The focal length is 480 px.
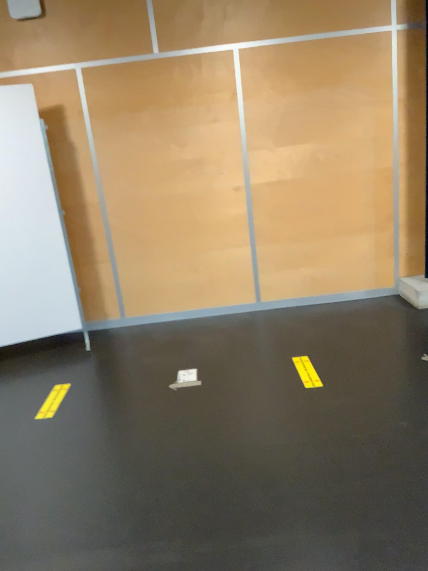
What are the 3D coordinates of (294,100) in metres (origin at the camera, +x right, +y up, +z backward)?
(0.62, 1.36, -3.62)

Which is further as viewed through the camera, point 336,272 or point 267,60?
point 336,272

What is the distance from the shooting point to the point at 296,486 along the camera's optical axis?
1.99 metres

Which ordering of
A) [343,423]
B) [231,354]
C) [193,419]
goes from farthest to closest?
[231,354] > [193,419] > [343,423]

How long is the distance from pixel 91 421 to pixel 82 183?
194cm

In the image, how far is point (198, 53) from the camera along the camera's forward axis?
11.5ft

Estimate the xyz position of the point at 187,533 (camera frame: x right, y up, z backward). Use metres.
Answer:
(-0.10, -0.97, -1.82)

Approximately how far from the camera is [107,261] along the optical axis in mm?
3951

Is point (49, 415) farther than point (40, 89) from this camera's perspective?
No

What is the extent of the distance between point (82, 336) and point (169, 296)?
0.78 meters

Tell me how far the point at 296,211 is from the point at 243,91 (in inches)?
40.0

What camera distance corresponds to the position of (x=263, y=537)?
1.76 metres

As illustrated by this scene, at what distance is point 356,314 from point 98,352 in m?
2.03

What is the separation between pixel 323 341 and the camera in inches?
132

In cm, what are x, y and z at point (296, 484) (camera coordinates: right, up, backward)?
(35, -86, -200)

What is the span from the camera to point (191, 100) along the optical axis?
3.61 metres

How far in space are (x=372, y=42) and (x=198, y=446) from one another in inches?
122

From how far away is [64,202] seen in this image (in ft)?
12.2

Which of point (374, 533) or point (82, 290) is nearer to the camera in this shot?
point (374, 533)

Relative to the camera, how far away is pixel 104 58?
11.5 ft

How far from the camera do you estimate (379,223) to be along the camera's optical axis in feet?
12.8

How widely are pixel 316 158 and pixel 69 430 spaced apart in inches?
104

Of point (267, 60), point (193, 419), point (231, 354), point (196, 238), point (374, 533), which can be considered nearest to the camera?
point (374, 533)
